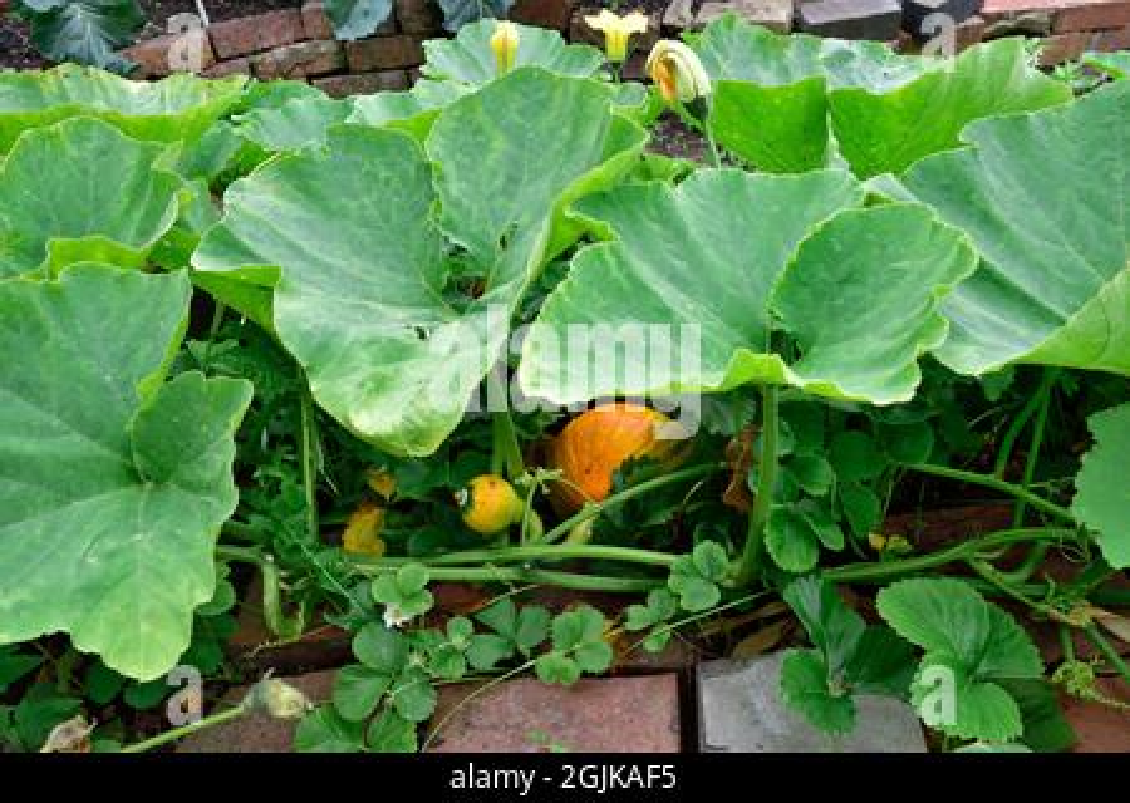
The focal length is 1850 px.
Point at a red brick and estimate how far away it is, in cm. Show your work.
Location: (563, 716)
Edge pixels: (433, 721), (676, 713)
Apparent size = √((676 - 433)² + (721 - 713)²) = 243 px
True size ≈ 19.0 cm
Depth = focal length × true size / apparent size = 1850 × 19.0 / 243 = 144.7 cm
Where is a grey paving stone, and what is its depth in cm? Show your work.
Location: (782, 728)
Edge pixels: (699, 701), (925, 741)
Apparent size = √((925 - 699)² + (741 - 701)²) = 230 px
True size ≈ 17.6 cm
Depth = focal length × true size / apparent size = 1850 × 17.6 / 230 = 141.6 cm
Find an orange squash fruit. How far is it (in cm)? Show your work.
Location: (603, 450)
Edge pixels: (551, 488), (664, 415)
Apparent size = √((664 - 551)² + (488 - 415)²) = 135 px
True size ≈ 11.7 cm
Depth = focal length × true size / apparent size = 1850 × 11.7 / 135 = 160.3 cm
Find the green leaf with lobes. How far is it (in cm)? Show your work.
Location: (744, 292)
Edge pixels: (543, 312), (970, 272)
Apparent size = √((970 - 543)² + (312 - 272)²) = 429 px
True size ≈ 31.0 cm
Depth = focal length × true size / apparent size = 1850 × 31.0 / 429 = 133.7 cm
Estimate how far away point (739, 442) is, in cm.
151.0
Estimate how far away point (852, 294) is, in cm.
132.9
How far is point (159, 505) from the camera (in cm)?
133.9
